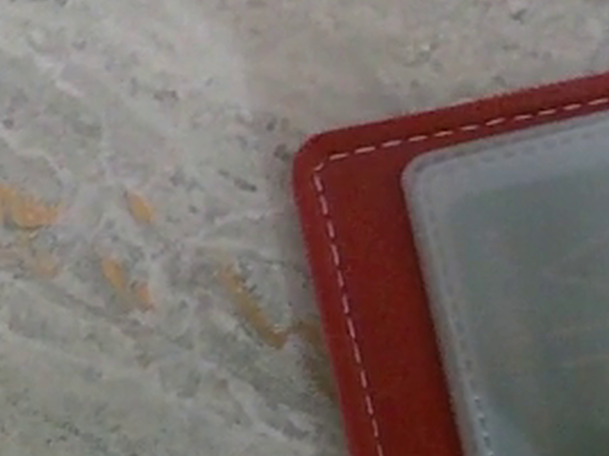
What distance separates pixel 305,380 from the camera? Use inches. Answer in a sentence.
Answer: The distance from the camera to pixel 305,380 is 4.4 inches.
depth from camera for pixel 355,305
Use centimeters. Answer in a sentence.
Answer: The depth of pixel 355,305 is 11.0 centimeters.
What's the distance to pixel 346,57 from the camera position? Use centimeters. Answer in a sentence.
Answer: Pixel 346,57 appears at a camera distance of 10.9 centimeters.
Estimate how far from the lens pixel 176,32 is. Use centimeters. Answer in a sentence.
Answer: From the lens, pixel 176,32 is about 10.9 centimeters away.
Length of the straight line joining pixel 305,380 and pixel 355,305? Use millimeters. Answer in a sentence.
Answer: A string stretched from pixel 305,380 to pixel 355,305 would measure 11 millimeters.
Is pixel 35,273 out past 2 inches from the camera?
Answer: yes
